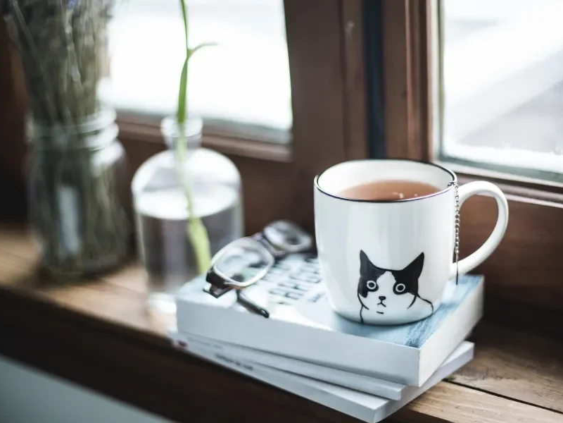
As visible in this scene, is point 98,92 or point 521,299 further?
point 98,92

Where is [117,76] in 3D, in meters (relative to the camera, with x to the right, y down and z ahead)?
(-0.21, -0.18, 1.00)

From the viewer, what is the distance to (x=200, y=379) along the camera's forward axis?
0.75m

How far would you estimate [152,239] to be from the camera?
2.63 ft

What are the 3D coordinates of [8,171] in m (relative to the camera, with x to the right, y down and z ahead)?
(-0.40, -0.06, 1.11)

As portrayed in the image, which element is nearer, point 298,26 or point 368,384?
point 368,384

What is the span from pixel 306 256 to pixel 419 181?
0.52ft

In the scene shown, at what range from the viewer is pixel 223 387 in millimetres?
733

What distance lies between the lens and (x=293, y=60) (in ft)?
2.58

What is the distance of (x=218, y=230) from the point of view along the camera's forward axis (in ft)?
2.65

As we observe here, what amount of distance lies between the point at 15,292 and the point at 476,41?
1.87 feet

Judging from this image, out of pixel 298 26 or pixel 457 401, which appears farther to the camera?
pixel 298 26

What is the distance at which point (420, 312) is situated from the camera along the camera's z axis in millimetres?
617

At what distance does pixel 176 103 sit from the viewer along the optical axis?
954mm

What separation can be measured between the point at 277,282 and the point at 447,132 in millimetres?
220

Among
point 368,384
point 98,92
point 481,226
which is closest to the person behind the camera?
point 368,384

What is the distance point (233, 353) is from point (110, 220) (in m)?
0.29

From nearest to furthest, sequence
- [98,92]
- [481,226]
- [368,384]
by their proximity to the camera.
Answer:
[368,384] → [481,226] → [98,92]

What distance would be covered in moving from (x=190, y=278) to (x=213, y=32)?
291 millimetres

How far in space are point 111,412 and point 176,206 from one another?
0.87 ft

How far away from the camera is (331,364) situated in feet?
2.04

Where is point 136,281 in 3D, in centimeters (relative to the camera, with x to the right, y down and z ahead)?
(-16, 8, 88)

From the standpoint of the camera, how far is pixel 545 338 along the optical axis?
0.71 m
